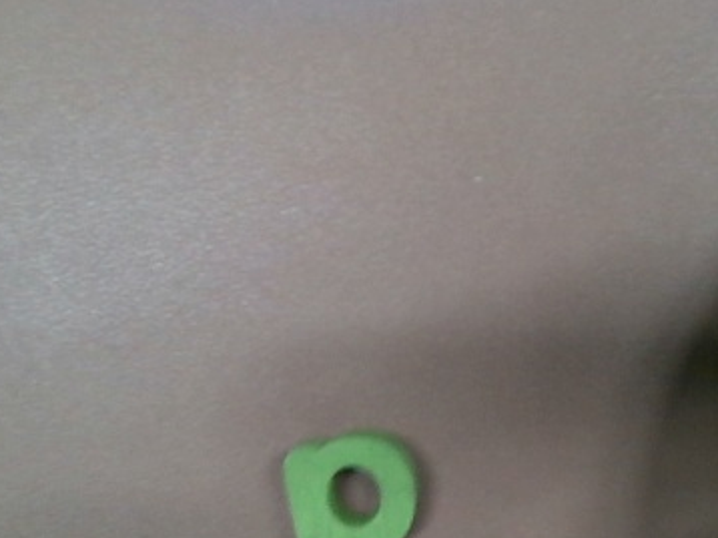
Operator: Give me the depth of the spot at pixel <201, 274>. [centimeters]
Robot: Looks like 15.7 centimeters.
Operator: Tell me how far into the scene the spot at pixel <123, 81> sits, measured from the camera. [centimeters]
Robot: About 16.0 centimeters.
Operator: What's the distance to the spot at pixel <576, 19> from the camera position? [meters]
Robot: It's roughly 0.151 meters from the lens.
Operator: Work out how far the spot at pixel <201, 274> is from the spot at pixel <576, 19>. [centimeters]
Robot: Looks like 8.8 centimeters.
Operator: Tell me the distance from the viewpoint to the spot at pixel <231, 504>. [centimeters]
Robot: Its depth is about 15.5 centimeters.
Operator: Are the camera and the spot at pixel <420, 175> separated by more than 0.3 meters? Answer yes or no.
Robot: No
